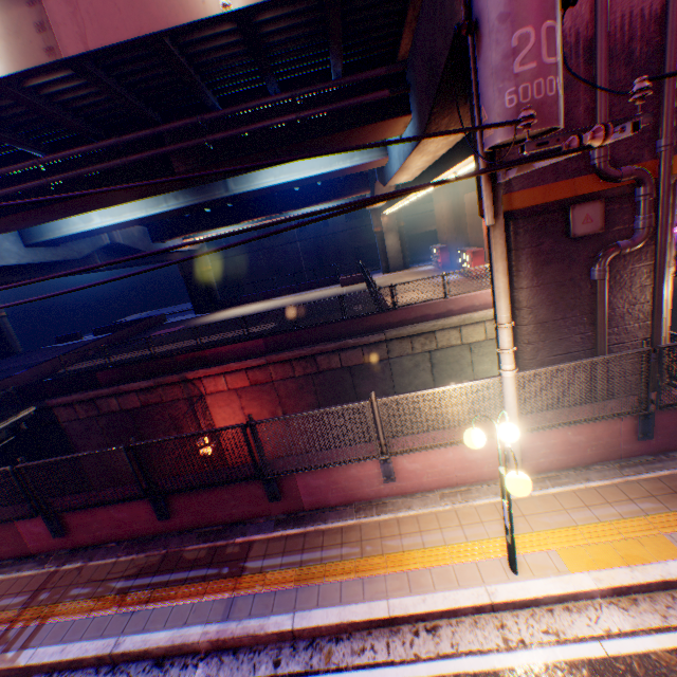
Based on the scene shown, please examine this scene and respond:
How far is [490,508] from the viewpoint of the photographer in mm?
5922

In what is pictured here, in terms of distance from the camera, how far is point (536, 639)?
4.20 meters

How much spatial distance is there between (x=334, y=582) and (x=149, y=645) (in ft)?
9.20

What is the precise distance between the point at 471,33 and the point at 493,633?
7086 millimetres

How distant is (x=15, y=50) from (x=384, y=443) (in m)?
10.3

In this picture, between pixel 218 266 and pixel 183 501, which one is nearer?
pixel 183 501

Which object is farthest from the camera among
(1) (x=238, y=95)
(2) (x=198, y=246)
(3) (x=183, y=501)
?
(2) (x=198, y=246)

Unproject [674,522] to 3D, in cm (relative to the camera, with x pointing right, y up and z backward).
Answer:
(496, -271, -500)

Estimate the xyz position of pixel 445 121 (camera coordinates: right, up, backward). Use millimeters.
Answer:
(2684, 5434, -8461)

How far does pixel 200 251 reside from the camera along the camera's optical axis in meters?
37.0

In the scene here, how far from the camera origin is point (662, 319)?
23.3ft

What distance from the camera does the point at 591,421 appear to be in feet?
19.1

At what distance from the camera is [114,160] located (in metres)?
10.1

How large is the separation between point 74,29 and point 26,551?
10538mm

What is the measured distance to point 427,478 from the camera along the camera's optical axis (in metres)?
6.48

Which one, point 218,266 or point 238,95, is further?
point 218,266

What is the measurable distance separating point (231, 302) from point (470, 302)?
2938cm

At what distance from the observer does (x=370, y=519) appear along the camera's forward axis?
246 inches

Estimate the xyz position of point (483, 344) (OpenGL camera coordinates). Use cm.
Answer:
(717, -29, -1669)

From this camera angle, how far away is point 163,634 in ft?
16.6

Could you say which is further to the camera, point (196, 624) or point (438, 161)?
point (438, 161)

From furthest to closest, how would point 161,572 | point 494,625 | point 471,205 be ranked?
point 471,205 > point 161,572 > point 494,625

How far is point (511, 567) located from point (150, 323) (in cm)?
3975
